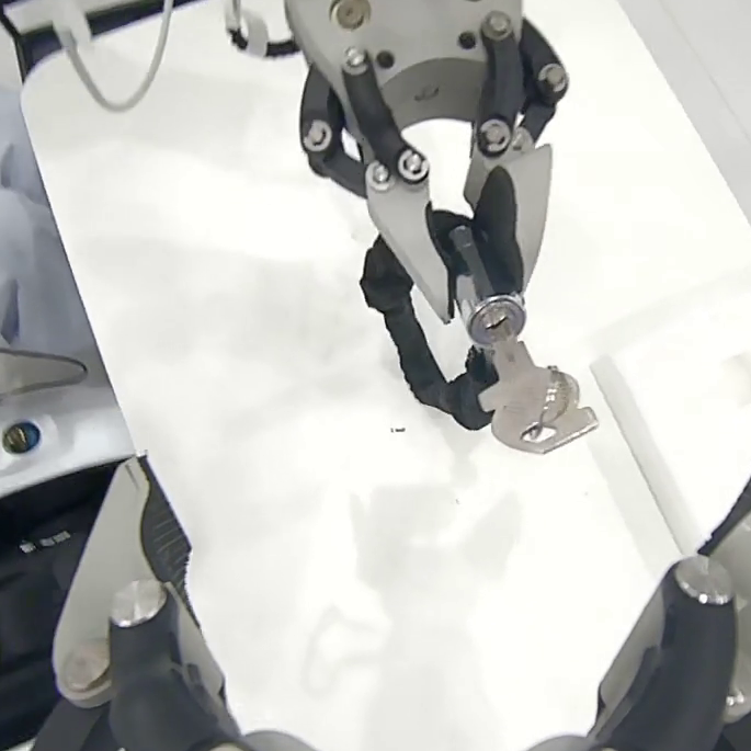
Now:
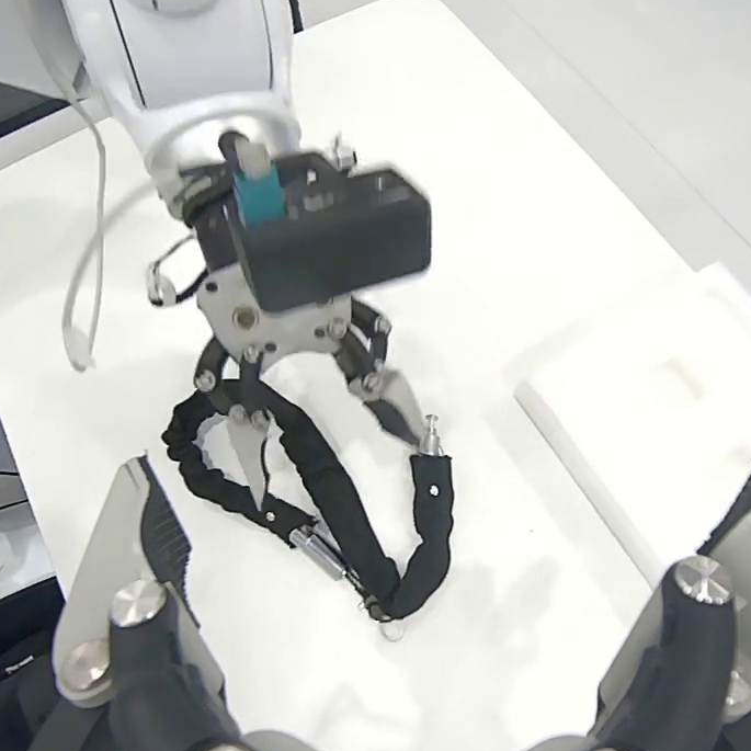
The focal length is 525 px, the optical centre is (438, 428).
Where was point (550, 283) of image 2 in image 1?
[638, 258]
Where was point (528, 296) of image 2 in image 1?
[615, 268]
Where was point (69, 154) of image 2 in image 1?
[158, 35]
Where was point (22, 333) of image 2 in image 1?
[109, 228]
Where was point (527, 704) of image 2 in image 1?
[564, 640]
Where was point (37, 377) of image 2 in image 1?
[125, 277]
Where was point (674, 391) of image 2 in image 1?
[739, 386]
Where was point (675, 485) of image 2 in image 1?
[726, 472]
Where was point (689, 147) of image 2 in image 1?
out of view
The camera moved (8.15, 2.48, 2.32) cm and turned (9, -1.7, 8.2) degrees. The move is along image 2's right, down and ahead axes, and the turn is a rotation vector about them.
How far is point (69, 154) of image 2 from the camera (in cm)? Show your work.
In image 1: (158, 35)
Lens distortion: too large to triangulate
Depth by eye ≈ 53.6 cm
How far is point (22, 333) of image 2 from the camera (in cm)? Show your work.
In image 1: (109, 228)
Lens distortion: too large to triangulate
Depth by eye ≈ 47.0 cm
